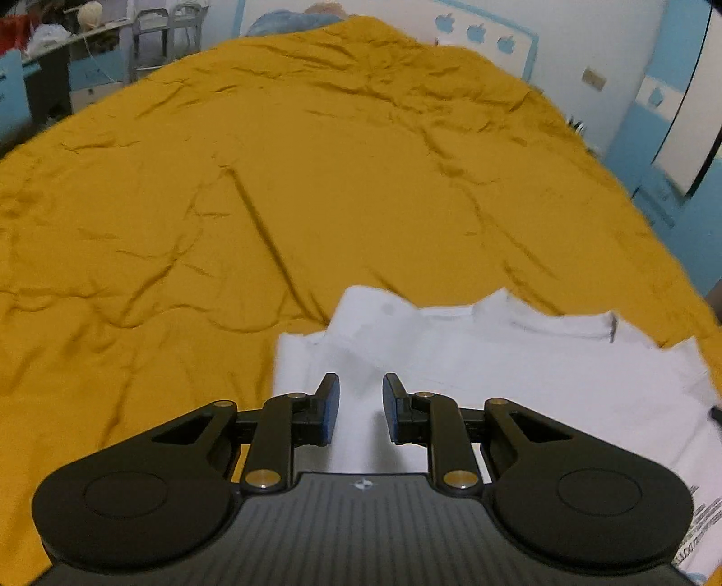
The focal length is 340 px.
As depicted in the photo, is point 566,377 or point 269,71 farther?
point 269,71

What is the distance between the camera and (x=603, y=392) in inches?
8.68

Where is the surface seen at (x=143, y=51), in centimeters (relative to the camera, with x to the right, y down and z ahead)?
(-102.3, -117.4, 99.6)

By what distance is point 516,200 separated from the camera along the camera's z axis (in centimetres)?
46.5

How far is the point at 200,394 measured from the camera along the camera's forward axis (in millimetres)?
180

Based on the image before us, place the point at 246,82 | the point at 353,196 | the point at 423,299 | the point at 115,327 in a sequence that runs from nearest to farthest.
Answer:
the point at 115,327
the point at 423,299
the point at 353,196
the point at 246,82

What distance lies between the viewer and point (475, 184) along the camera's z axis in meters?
0.474

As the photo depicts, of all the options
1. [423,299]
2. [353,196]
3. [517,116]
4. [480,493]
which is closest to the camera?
[480,493]

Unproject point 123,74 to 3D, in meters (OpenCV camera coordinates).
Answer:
(-1.117, -1.067, 1.009)

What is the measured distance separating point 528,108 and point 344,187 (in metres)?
1.051

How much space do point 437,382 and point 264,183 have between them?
291 millimetres

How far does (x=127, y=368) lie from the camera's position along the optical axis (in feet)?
0.600

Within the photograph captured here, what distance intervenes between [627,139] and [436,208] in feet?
6.051

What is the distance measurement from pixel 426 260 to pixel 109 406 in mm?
291

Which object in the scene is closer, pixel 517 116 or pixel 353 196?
pixel 353 196

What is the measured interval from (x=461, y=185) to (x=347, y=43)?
0.922 meters

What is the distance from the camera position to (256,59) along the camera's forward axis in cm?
76.1

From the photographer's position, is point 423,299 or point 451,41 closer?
point 423,299

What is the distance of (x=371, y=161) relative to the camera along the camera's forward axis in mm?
455

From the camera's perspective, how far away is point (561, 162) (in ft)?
2.320

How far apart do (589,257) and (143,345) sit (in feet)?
1.740

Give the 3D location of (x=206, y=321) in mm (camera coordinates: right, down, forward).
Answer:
(-111, 15, 226)

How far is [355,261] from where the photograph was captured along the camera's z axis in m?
0.300
